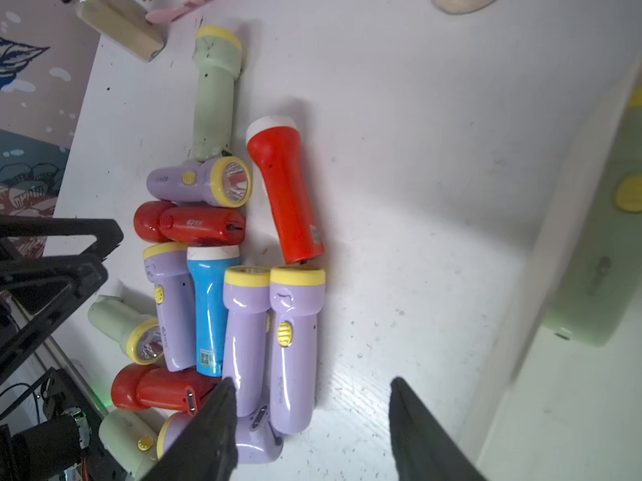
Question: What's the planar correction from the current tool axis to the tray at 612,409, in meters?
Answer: Right 0.171 m / down 0.064 m.

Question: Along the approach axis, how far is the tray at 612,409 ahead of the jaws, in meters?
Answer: 0.037 m.

